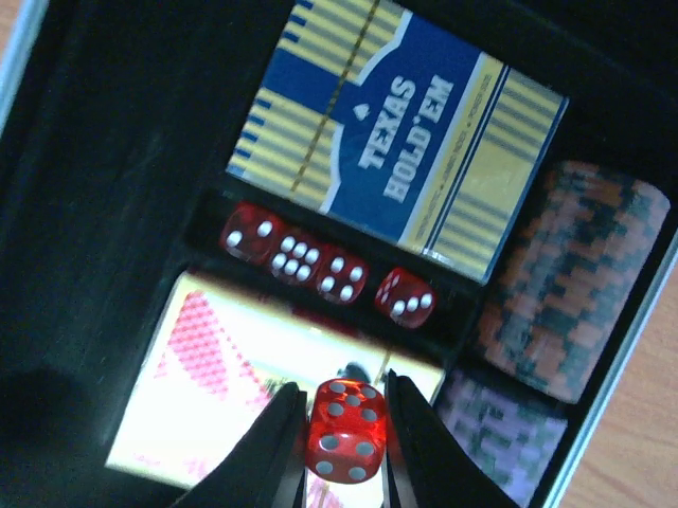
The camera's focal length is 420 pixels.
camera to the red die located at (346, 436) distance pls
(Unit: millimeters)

Close to 79 mm.

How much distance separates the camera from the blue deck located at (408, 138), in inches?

The camera is 4.9 in from the blue deck located at (408, 138).

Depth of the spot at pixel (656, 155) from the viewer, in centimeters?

It's roughly 14.7 cm from the lens.

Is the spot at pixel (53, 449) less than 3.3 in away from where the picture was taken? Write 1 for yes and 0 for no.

0

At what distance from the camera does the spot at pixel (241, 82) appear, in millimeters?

It's about 122 mm away.

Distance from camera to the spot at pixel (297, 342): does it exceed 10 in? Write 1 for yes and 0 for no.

0

